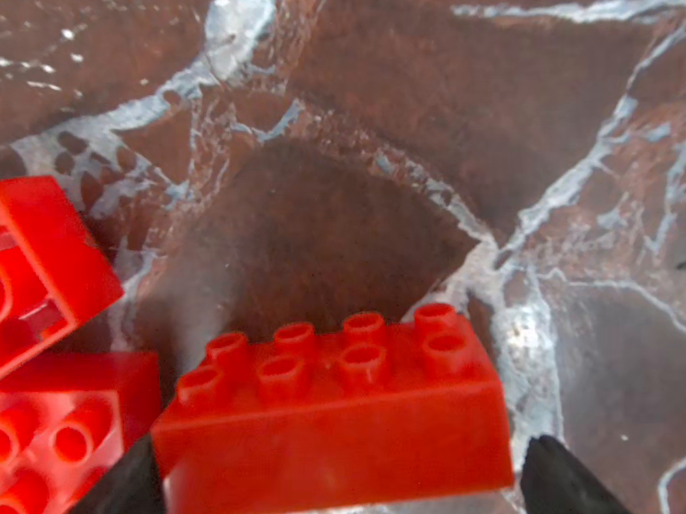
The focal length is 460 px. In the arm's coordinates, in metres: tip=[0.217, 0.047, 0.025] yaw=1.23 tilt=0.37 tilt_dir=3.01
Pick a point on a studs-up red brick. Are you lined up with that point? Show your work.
Studs-up red brick: pixel (364, 415)
Spot straight below the gripper: (335, 455)
Gap right in the picture ≈ 0.006 m
Gap up in the picture ≈ 0.015 m
Picture right, in the arm's axes = (cos(yaw), sin(yaw)) = (cos(1.23), sin(1.23)) = (0.334, 0.942)
Picture up, in the arm's axes = (-sin(yaw), cos(yaw)) = (-0.942, 0.334)
Move = gap right × picture right + gap up × picture up = 0.006 × (0.334, 0.942) + 0.015 × (-0.942, 0.334) = (-0.012, 0.011) m
New position = tip + move = (0.217, 0.047) + (-0.012, 0.011) = (0.205, 0.058) m
Distance to move = √((-0.012)² + 0.011²) = 0.016 m
Lined up (within 0.02 m)? 0.016 < 0.02, so yes
